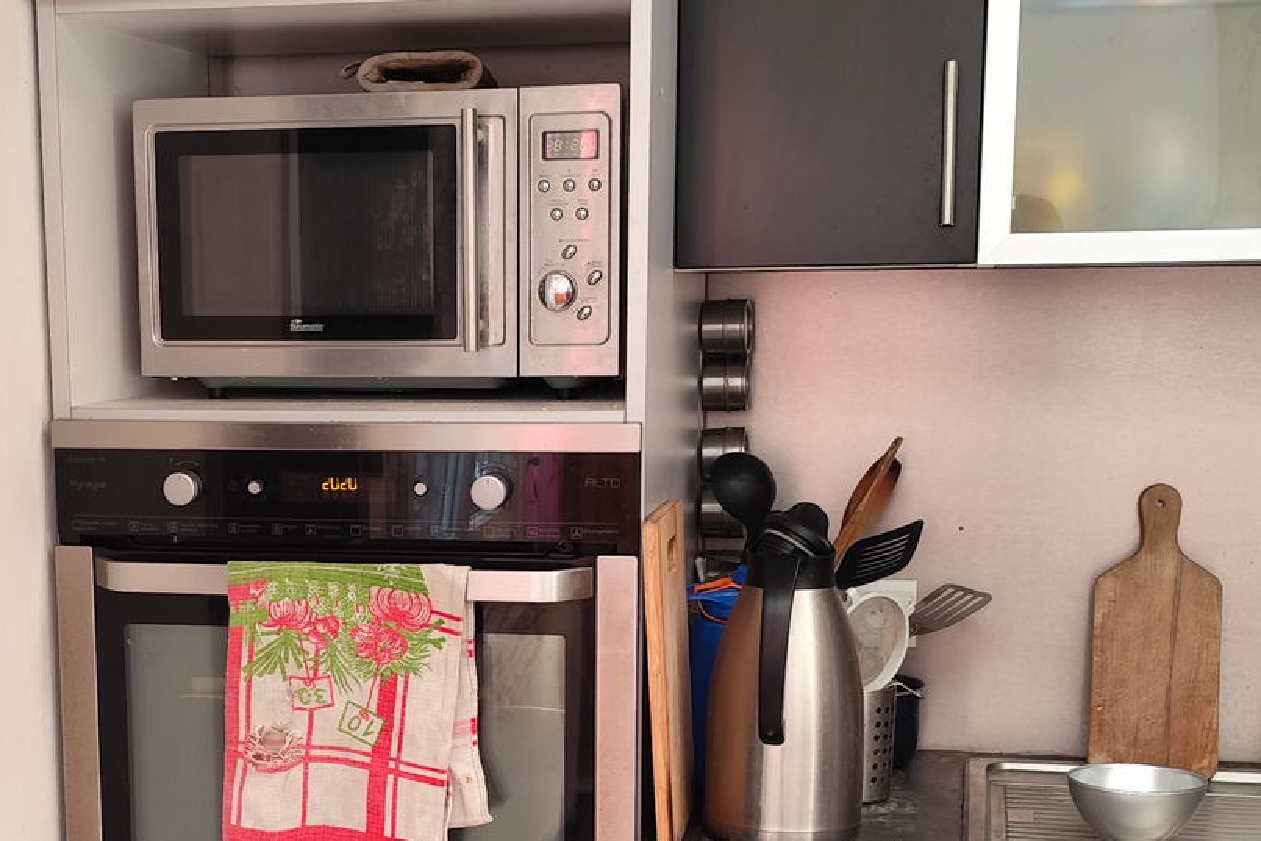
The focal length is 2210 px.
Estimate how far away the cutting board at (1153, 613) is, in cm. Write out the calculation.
Edges: (1161, 483), (1153, 764)
Actual span ~ 31.6 cm
Span in pixels = sqrt((1161 - 1153)**2 + (764 - 483)**2) = 281 px
Depth = focal length * actual span / span in pixels = 2210 * 31.6 / 281 = 248.5 cm
